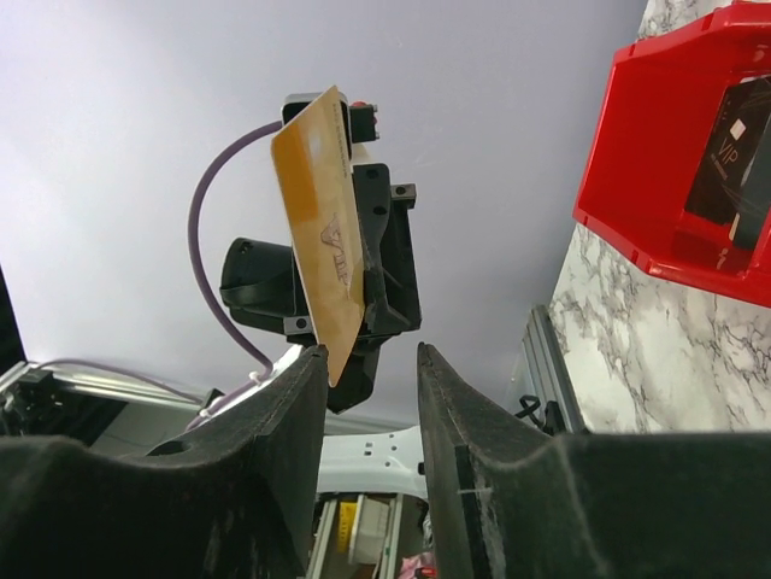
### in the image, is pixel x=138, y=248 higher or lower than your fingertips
Higher

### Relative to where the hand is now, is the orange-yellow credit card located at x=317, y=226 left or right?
Left

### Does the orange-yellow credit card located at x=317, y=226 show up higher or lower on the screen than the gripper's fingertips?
Higher

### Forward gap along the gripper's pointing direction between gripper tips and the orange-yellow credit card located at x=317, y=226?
Roughly 3 centimeters

